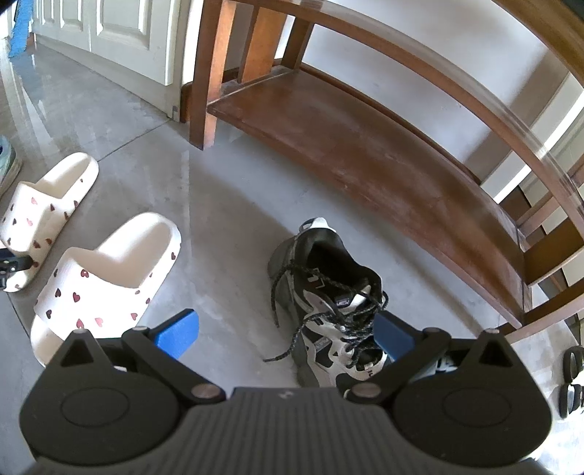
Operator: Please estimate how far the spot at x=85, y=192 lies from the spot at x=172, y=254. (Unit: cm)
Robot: 19.4
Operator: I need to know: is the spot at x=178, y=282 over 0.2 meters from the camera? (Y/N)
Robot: Y
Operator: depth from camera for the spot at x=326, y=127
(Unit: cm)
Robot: 41.1
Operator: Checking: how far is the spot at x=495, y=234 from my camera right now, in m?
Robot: 0.406
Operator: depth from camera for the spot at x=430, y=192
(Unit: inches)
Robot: 15.6
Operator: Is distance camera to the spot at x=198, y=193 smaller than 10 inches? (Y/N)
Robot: N
